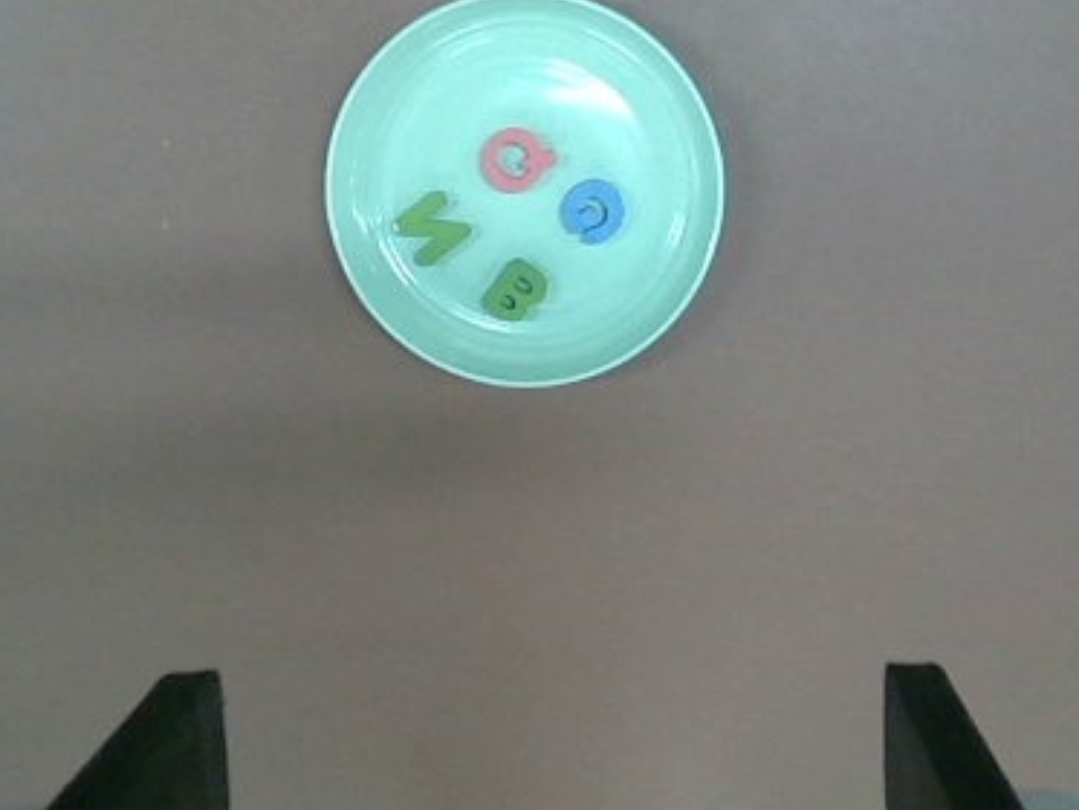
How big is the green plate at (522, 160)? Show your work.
Real size ≈ 19.7 cm
Edges: (384, 49), (664, 329)
Apparent size = √((664 - 384)² + (329 - 49)²) = 396 px
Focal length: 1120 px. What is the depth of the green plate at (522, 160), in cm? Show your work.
Distance = focal length · real size / apparent size = 1120 · 19.7 / 396 = 55.7 cm
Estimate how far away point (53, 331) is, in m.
0.590
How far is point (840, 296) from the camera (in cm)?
59.4
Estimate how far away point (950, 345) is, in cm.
59.8
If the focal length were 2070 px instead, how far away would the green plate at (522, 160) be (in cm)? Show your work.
Distance = focal length · real size / apparent size = 2070 · 19.7 / 396 = 103.0 cm
